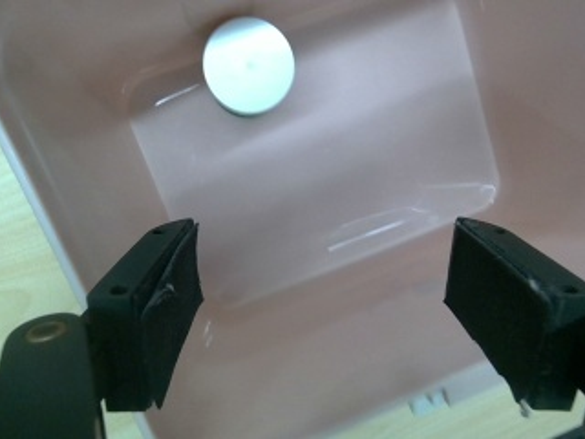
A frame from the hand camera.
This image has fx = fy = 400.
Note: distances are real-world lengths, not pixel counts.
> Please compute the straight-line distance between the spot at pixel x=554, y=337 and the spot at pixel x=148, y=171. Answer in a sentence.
As the crow flies, the spot at pixel x=554, y=337 to the spot at pixel x=148, y=171 is 0.206 m.
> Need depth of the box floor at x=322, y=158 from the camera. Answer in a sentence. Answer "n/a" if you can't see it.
The camera is separated from the box floor at x=322, y=158 by 0.240 m.
